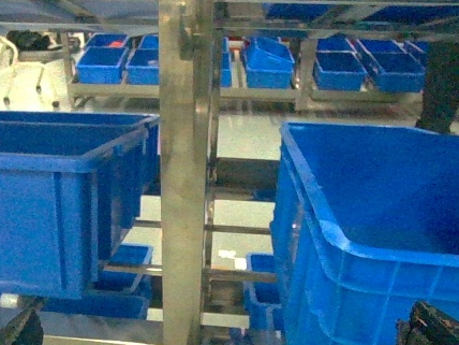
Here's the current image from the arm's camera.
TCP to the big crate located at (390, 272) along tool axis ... 6.0 in
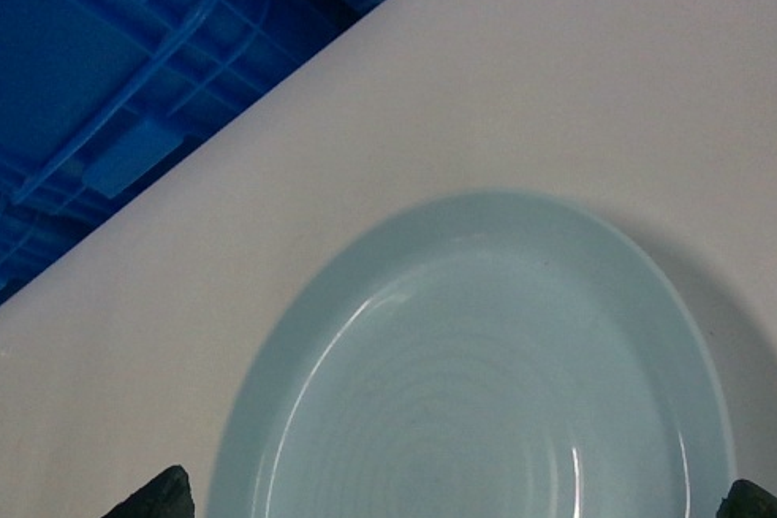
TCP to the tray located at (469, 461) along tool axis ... 2.8 in
